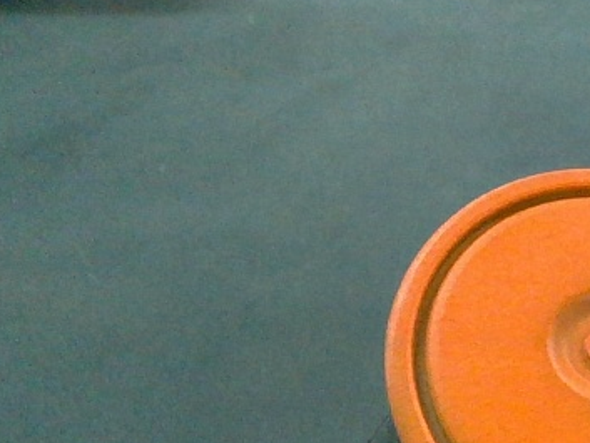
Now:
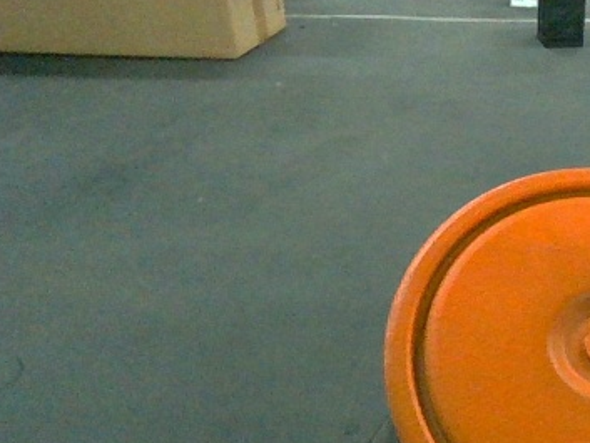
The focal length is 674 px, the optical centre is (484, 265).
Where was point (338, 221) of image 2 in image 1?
[327, 192]
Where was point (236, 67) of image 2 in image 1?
out of view
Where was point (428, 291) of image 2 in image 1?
moved
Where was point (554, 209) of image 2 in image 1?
moved
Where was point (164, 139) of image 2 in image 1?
[119, 90]
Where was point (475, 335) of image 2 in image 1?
moved
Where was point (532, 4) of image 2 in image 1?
out of view
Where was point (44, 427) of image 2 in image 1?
out of view
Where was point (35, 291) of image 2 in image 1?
out of view
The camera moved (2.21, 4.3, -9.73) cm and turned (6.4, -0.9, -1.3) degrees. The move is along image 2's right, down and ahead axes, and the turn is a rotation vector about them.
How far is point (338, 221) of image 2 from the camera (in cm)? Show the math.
Same point in image 1: (327, 192)
Lens distortion: small
With the camera's turn undone = (327, 192) rotated by (-6.4, 0.9, 1.3) degrees = (340, 264)
Shift in y = 264 - 221 = 43 px
Pixels from centre = 264 - 265 = -1 px
Depth = (focal length * move down - pixels from centre * move ahead) / shift = (674 * 4.3 - (-1) * (-9.73)) / 43 = (2898.2 - 9.73) / 43 = 2888.47 / 43 = 67.2 cm
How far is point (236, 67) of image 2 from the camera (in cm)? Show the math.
Same point in image 1: out of view, so can't triangulate
Depth by eye ~ 112.2 cm
